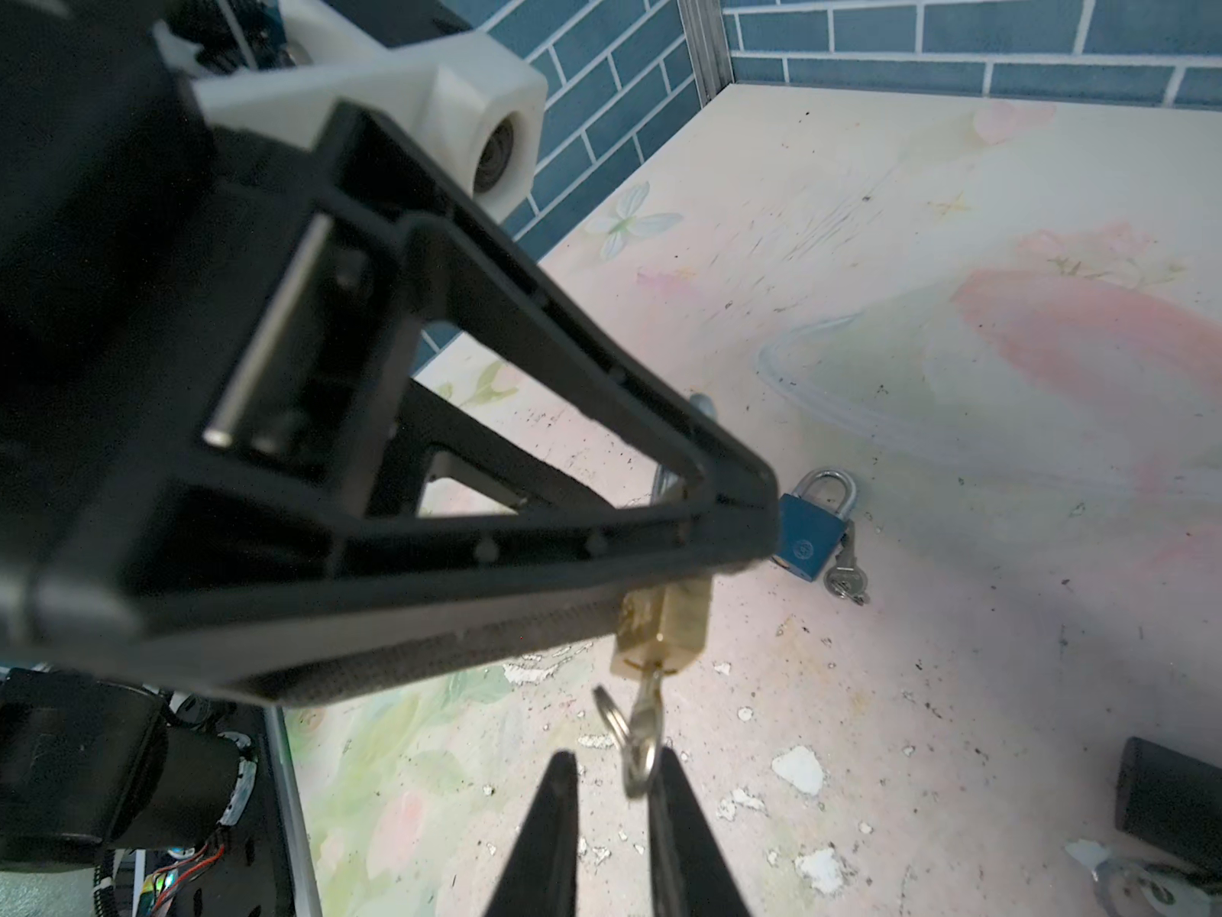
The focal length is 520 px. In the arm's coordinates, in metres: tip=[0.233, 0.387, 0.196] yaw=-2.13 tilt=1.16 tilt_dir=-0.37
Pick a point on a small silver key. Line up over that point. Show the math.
Small silver key: at (644, 702)
Spot straight below the gripper: (762, 851)
Offset right in the image: about 0.011 m, ignoring height (the point only appears left of the landing spot because of the viewpoint)
Offset up in the image: about 0.009 m
Image right, in the arm's axes = (cos(yaw), sin(yaw)) = (cos(-2.13), sin(-2.13)) = (-0.531, -0.848)
Image up, in the arm's axes = (-sin(yaw), cos(yaw)) = (0.848, -0.531)
Move = offset right * image right + offset up * image up = 0.011 * (-0.531, -0.848) + 0.009 * (0.848, -0.531) = (0.002, -0.014) m
Goal = tip + move = (0.233, 0.387) + (0.002, -0.014) = (0.235, 0.373) m
Length of the move = sqrt(0.002^2 + (-0.014)^2) = 0.014 m
Lined up before the move (within 0.02 m)? 0.014 < 0.02, so yes
